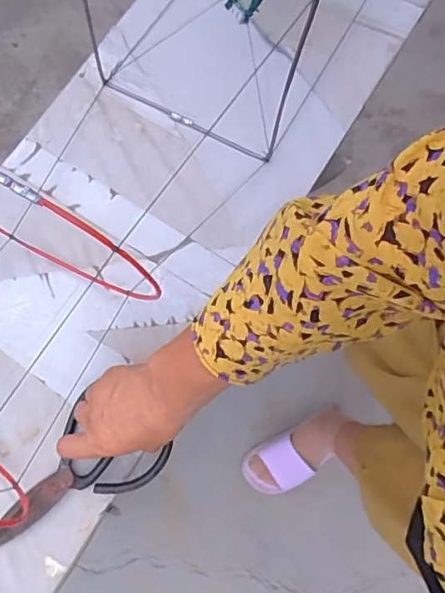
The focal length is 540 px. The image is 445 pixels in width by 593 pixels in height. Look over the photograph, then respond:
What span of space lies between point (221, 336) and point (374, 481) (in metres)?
0.519

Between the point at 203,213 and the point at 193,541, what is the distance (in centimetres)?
83.3

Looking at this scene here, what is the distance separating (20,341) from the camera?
1.753ft

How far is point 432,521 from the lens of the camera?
0.350 metres

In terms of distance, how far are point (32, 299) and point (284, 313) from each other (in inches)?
12.46

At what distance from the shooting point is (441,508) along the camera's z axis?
13.57 inches

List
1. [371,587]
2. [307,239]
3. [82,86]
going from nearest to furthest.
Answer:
[307,239]
[82,86]
[371,587]

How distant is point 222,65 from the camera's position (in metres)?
0.615

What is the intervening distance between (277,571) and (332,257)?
1.046 metres

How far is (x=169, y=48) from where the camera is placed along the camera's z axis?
0.592 meters

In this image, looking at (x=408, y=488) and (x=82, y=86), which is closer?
(x=82, y=86)

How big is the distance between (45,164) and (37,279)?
0.130 m

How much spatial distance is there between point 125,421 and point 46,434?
0.131 m

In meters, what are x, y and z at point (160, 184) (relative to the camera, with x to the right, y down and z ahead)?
(-0.069, -0.123, 0.567)

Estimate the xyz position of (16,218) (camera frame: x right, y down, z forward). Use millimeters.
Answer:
(-226, -86, 561)

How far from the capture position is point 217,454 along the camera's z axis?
118.0 centimetres

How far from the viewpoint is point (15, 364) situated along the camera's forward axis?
53.3 centimetres

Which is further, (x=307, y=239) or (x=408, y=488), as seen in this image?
(x=408, y=488)

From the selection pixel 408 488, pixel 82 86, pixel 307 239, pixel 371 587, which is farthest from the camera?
pixel 371 587

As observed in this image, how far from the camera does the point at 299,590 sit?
1.163 meters

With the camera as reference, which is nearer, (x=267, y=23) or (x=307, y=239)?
(x=307, y=239)

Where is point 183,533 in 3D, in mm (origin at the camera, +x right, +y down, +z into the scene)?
(-86, 476, 1160)

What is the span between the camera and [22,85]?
1315mm
